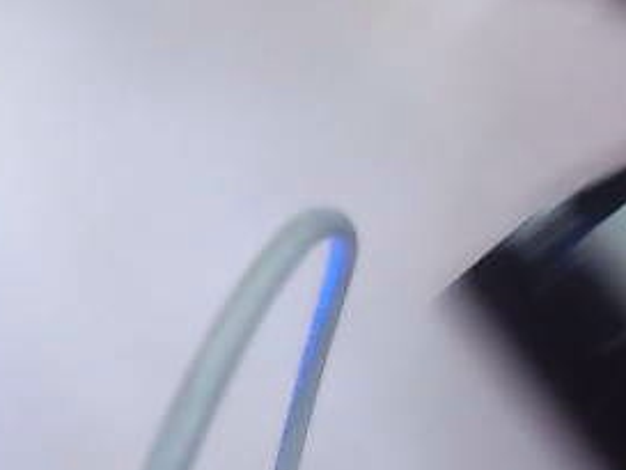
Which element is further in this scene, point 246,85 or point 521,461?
point 246,85

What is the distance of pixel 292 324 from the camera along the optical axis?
0.424m

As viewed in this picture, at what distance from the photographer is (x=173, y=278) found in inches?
16.59

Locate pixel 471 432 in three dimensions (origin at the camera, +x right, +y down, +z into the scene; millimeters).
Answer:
(62, 78, 418)

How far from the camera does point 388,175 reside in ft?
1.560

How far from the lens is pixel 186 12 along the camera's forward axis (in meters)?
0.499

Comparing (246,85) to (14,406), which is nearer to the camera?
(14,406)

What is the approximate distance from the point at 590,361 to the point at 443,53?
0.592ft

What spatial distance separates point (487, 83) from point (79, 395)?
256 millimetres

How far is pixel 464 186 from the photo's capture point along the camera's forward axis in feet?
1.583

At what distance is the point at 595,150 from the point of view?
1.682ft

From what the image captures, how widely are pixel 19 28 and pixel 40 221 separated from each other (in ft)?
0.345

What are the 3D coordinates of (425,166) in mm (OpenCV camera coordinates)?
(51, -31, 484)

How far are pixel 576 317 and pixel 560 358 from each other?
0.019m

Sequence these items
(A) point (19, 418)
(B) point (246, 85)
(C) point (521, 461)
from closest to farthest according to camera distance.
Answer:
(A) point (19, 418)
(C) point (521, 461)
(B) point (246, 85)

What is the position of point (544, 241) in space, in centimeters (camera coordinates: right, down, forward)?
(9.0, 0.3, 42.1)

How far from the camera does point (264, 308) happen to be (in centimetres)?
41.0

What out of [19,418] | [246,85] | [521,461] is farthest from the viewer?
[246,85]

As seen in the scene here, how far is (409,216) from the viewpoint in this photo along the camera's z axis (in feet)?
1.531

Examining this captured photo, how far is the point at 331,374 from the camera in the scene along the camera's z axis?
41.6cm

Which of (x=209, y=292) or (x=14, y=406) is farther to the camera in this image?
(x=209, y=292)

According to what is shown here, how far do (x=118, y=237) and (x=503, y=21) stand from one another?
0.785ft

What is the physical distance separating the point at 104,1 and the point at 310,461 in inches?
9.47
